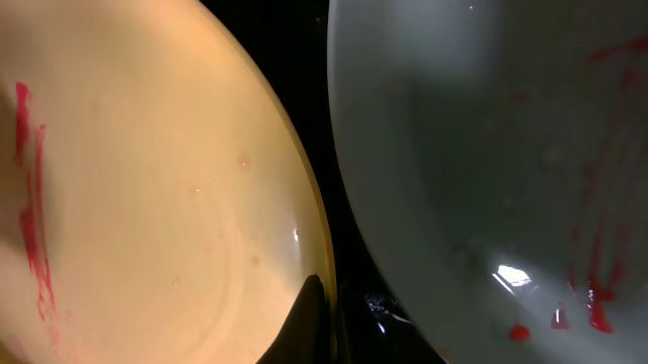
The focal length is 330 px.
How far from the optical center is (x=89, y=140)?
10.9cm

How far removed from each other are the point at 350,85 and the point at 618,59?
0.187ft

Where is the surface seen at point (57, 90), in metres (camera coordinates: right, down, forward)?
(-0.087, -0.030, 0.108)

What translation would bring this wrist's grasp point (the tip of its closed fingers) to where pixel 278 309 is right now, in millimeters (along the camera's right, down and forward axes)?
(-13, 6, 8)

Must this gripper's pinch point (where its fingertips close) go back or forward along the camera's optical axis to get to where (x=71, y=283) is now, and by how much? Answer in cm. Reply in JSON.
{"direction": "forward", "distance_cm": 2.8}

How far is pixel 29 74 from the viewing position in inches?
4.27

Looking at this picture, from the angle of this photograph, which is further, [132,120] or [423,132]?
[132,120]

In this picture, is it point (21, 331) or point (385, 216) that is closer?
point (385, 216)

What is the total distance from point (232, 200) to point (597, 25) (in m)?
0.099

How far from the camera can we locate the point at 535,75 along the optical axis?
73 mm

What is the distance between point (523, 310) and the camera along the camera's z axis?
8.4 centimetres

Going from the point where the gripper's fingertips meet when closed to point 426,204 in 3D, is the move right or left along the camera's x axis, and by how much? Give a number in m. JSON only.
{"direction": "right", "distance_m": 0.026}

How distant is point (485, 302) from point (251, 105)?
0.266ft

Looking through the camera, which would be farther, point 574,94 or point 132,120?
point 132,120

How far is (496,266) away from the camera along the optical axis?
0.274 ft

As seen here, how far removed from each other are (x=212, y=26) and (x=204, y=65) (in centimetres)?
1.0

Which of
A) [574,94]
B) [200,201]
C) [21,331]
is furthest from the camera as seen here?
[21,331]

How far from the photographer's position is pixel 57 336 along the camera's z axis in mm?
130

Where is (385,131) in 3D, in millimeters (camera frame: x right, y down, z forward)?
(15, -12, 78)

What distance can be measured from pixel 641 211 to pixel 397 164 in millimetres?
57

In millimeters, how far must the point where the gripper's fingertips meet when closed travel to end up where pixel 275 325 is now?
20

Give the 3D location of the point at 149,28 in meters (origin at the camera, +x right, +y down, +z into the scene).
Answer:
(-0.049, -0.043, 0.092)

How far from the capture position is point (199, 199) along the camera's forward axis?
0.102m

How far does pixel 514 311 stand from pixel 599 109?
0.052 m

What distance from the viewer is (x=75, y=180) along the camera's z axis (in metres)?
0.114

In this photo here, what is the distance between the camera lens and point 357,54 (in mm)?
76

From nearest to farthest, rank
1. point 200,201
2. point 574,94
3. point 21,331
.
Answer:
point 574,94 → point 200,201 → point 21,331
